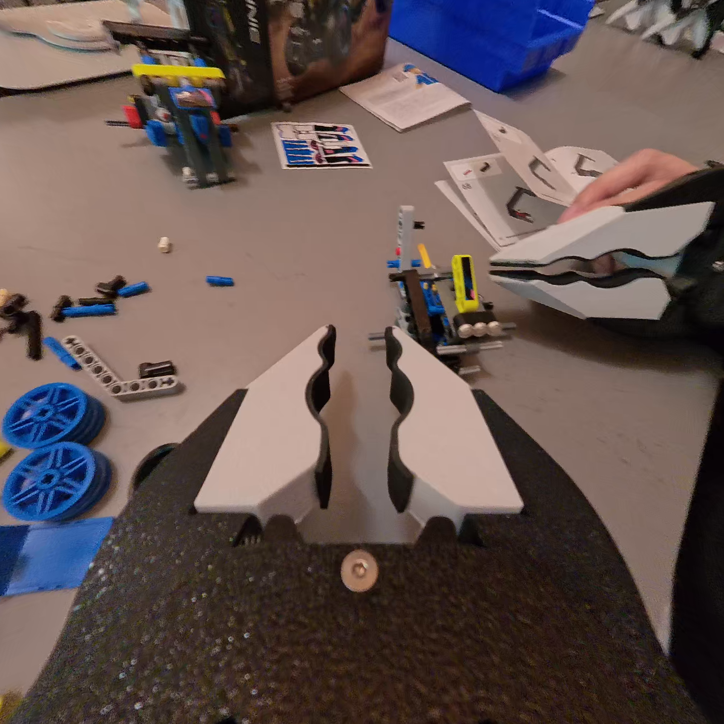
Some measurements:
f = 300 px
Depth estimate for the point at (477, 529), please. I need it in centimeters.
6.0 cm
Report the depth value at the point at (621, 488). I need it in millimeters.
174 mm
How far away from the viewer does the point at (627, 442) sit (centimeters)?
18.9 cm
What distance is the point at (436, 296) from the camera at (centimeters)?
17.7 cm
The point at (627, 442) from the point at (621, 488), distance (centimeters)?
3.2 cm
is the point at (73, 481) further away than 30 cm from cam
no
